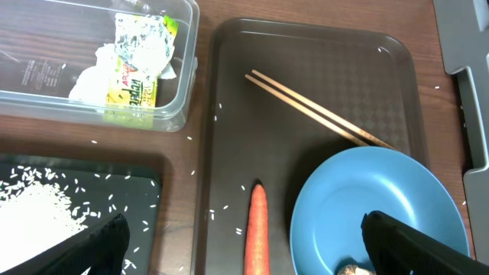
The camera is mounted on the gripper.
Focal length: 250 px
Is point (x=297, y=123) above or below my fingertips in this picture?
above
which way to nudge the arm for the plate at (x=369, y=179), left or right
right
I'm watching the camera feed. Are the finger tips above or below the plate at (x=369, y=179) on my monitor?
below
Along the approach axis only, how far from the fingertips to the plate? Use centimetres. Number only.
18.7
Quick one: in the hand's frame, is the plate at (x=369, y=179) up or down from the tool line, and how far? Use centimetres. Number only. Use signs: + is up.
-11.3
